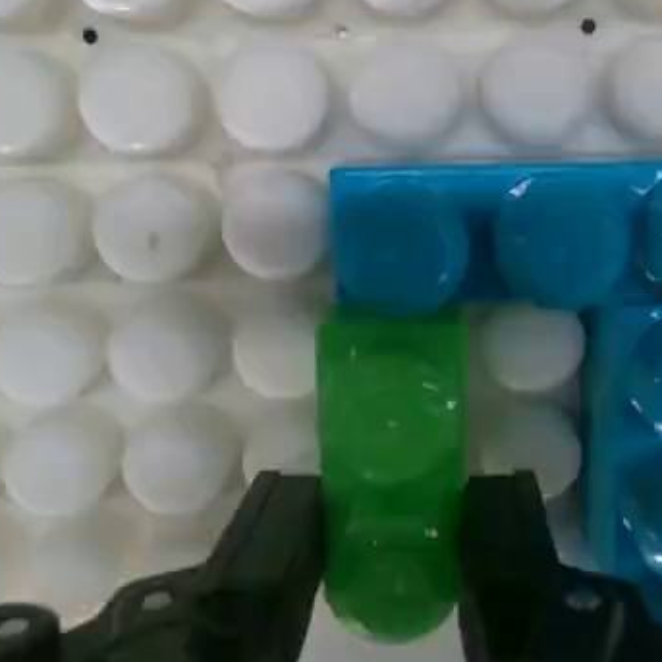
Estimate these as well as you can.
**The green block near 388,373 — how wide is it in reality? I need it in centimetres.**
2.5cm

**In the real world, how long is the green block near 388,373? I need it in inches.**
2.2in

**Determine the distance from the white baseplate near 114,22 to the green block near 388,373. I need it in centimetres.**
11.5cm

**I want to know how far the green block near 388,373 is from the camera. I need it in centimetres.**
13.2cm

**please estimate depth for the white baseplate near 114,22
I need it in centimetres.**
18.0cm

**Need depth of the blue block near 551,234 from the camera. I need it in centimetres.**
14.5cm

